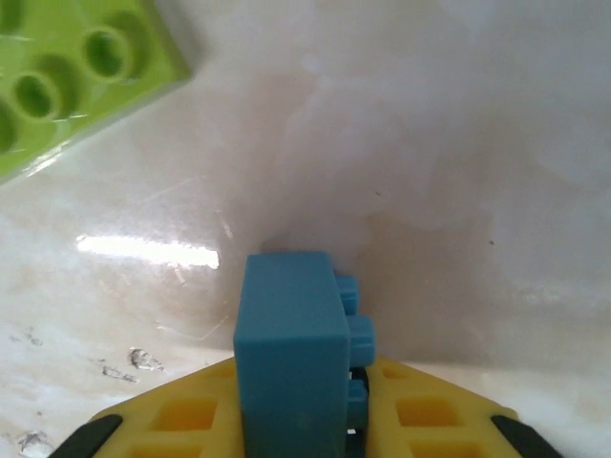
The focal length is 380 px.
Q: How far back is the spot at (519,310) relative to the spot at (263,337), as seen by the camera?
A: Just about 3.0cm.
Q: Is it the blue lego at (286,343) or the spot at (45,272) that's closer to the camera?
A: The blue lego at (286,343) sits closer.
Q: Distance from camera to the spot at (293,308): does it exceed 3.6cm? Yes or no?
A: Yes.
